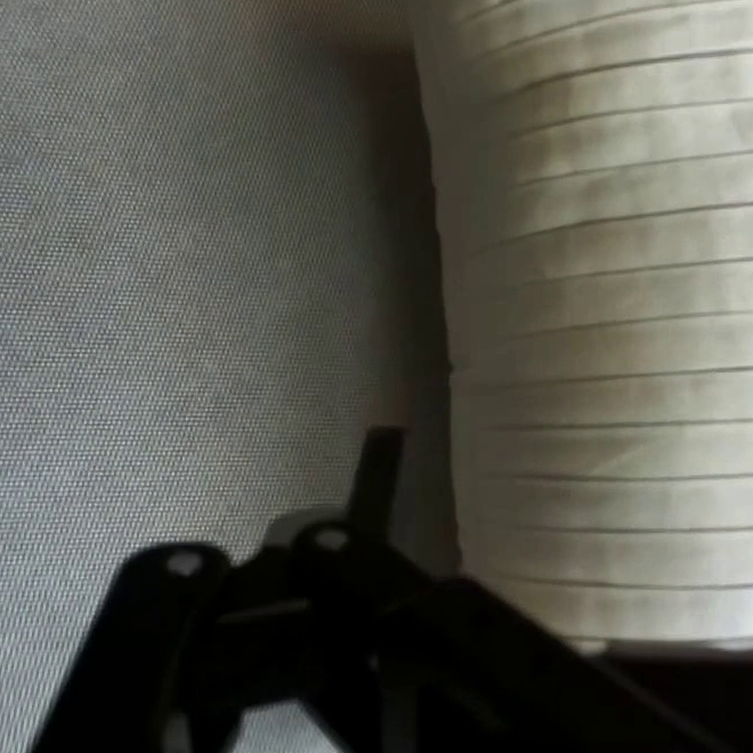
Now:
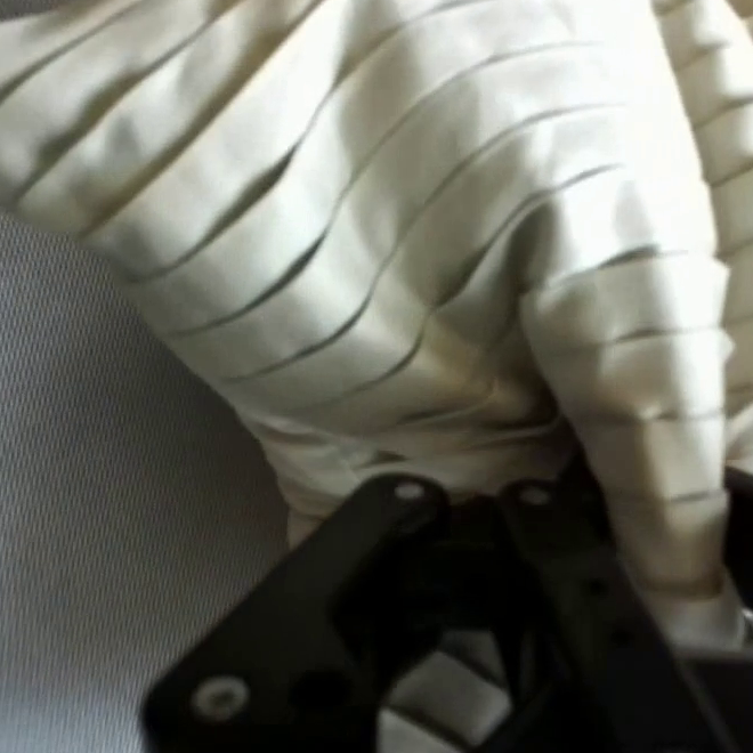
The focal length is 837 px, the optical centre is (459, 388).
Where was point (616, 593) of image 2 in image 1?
on the gripper
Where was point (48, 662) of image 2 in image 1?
hidden
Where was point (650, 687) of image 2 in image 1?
on the gripper
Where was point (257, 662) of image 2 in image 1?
on the gripper
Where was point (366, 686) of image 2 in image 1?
on the gripper
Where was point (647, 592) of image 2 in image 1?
on the gripper
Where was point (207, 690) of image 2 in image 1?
on the gripper
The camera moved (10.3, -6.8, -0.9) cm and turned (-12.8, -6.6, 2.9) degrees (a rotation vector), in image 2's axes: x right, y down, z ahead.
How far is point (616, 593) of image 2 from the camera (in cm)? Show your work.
In image 1: it moves with the camera, so can't triangulate
Depth ≈ 9.7 cm
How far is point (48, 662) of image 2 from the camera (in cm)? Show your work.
In image 1: hidden, so can't triangulate
Depth ≈ 27.0 cm
